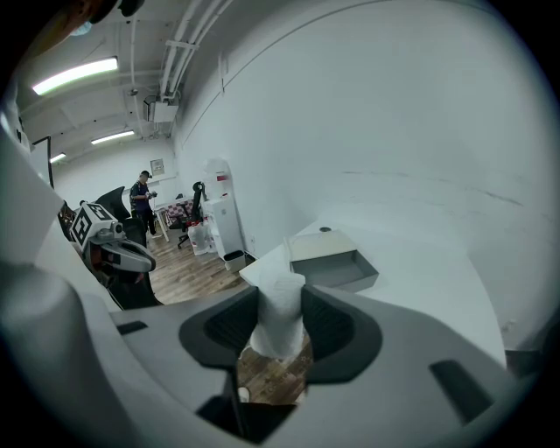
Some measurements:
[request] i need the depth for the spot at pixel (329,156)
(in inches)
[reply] Around 25.8 inches.
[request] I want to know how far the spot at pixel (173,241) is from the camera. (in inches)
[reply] Around 86.6 inches.
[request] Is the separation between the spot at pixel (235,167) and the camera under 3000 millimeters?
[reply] Yes.
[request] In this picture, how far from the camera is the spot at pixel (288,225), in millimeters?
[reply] Around 1033 millimeters.
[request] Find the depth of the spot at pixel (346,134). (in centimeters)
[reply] Around 55.2 centimeters.
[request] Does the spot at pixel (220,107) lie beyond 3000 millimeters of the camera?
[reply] No.
